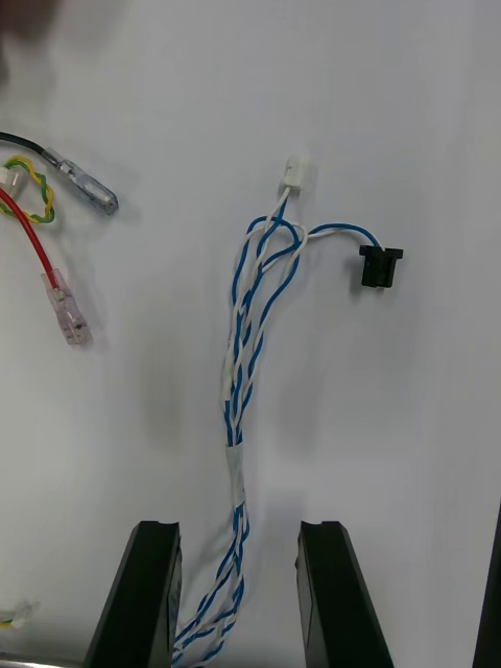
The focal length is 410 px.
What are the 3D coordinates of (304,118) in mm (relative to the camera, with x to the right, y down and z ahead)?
(16, -54, 103)

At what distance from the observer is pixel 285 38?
9.9cm

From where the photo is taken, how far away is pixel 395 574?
0.130m

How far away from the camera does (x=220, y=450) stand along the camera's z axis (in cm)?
12.6

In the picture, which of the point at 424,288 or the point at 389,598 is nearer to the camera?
the point at 424,288

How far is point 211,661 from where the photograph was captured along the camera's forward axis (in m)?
0.145

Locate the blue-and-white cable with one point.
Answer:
(245,397)

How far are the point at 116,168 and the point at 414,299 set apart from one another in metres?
0.087

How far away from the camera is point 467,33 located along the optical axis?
0.096 m

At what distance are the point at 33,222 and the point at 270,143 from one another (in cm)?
6.8

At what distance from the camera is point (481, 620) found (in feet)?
0.422

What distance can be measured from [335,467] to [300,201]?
77mm

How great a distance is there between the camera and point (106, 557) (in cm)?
13.9

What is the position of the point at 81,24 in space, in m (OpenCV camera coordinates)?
(-0.040, -0.078, 0.102)

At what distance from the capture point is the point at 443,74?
0.323 ft

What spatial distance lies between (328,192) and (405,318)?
1.57 inches

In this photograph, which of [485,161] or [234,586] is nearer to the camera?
[485,161]
